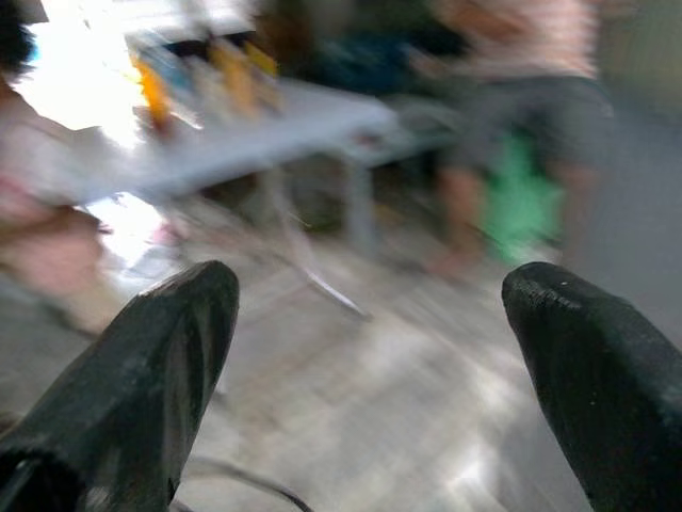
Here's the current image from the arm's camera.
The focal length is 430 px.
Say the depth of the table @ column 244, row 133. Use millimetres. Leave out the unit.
980

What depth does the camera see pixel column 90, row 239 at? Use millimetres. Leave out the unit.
930

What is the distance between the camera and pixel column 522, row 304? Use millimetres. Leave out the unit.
91

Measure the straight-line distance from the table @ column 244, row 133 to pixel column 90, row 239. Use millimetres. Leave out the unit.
411

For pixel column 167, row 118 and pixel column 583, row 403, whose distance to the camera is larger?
pixel column 167, row 118

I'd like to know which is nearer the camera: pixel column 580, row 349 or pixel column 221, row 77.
pixel column 580, row 349

